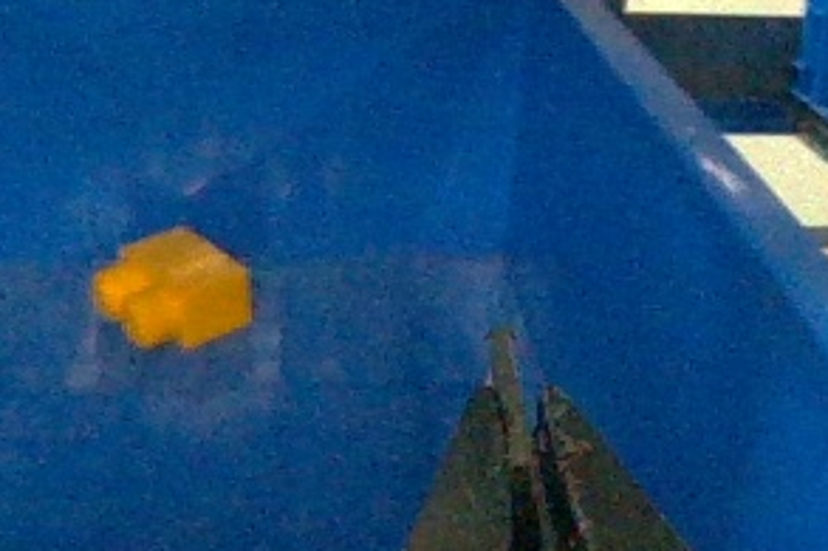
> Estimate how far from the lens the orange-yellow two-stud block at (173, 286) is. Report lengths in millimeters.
That's 547 millimeters.
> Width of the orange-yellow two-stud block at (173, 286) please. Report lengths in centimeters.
I'd put it at 7.0 centimeters.
